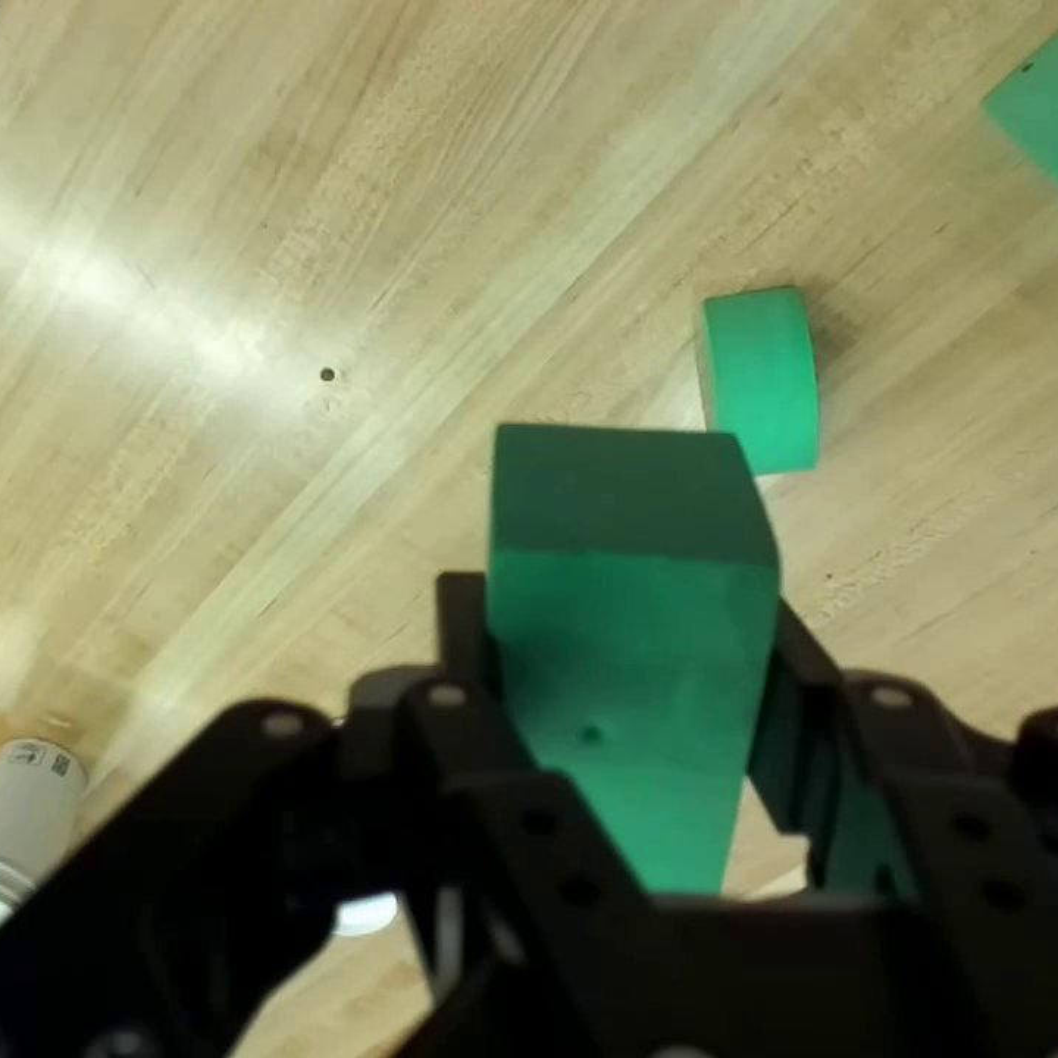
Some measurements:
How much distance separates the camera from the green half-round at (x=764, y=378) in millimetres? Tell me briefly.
413 mm.
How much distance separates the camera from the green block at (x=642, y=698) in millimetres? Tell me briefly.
147 mm.
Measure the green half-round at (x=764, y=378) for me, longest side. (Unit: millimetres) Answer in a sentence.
I'd say 73 mm.
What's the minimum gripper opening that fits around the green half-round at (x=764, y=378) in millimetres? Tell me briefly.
About 43 mm, judging by the image.
